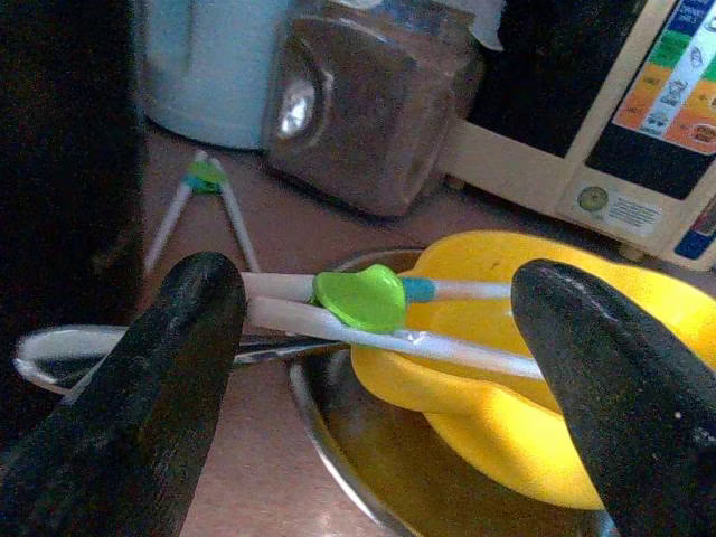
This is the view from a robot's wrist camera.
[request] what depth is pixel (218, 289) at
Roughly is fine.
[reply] About 87 mm.
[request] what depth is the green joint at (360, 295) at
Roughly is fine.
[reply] About 142 mm.
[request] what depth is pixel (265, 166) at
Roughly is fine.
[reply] About 324 mm.
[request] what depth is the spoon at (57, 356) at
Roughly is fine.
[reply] About 99 mm.
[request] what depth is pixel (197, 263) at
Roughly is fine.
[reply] About 91 mm.
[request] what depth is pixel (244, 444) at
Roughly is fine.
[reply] About 153 mm.
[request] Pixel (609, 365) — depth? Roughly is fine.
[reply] About 73 mm.
